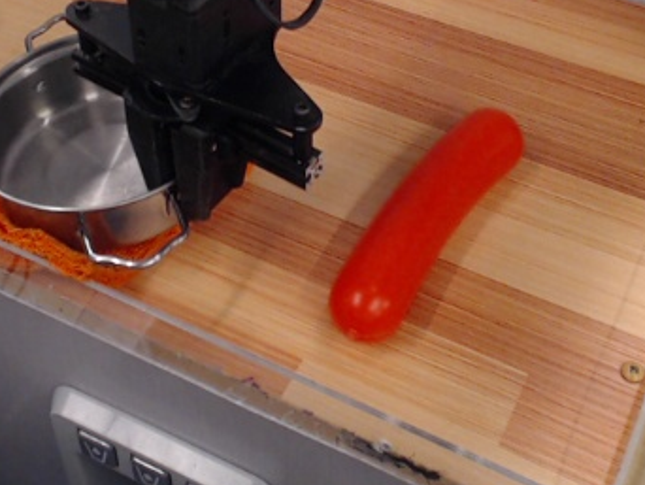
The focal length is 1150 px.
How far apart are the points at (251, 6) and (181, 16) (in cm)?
3.2
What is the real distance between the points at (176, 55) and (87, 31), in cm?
4.6
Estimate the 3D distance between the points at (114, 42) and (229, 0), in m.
0.049
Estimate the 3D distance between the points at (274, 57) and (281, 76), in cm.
1.0
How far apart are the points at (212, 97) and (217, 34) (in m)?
0.020
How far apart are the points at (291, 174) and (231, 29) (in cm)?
5.1
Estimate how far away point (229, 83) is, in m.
0.368
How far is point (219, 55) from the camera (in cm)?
36.7
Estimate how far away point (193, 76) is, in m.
0.363
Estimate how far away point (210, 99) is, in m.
0.366
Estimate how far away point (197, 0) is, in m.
0.343
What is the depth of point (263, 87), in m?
0.366
